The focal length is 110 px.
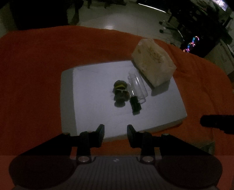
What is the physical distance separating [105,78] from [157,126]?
0.214 metres

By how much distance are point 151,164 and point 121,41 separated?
0.472 meters

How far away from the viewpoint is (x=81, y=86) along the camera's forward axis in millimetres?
318

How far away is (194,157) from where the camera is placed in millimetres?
51

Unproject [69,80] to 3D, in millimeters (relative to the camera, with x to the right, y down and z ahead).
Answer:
(-148, -65, 322)

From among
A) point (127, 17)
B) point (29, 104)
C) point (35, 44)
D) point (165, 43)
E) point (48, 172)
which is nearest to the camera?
point (48, 172)

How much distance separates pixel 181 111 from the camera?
31.7cm

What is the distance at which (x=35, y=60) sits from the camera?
0.331m

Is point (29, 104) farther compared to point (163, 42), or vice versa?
point (163, 42)

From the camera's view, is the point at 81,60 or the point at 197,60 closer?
the point at 81,60

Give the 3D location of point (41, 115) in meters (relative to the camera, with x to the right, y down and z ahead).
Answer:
(-0.227, 0.042, 0.272)

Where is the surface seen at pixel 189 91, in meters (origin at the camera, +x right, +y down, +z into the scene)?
(0.313, -0.042, 0.392)

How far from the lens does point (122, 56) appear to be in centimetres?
39.0

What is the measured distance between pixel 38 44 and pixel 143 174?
0.573 m

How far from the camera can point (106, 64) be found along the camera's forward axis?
357 millimetres

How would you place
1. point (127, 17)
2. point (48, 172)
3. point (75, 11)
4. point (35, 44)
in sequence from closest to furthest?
point (48, 172)
point (35, 44)
point (75, 11)
point (127, 17)

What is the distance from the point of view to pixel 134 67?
36.2cm

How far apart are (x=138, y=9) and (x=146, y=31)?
90.0cm

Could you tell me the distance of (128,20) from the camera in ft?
4.400

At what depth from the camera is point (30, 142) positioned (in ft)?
0.769

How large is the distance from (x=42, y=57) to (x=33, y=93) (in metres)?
0.159

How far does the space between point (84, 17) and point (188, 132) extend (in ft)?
6.148

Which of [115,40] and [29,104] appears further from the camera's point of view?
[115,40]
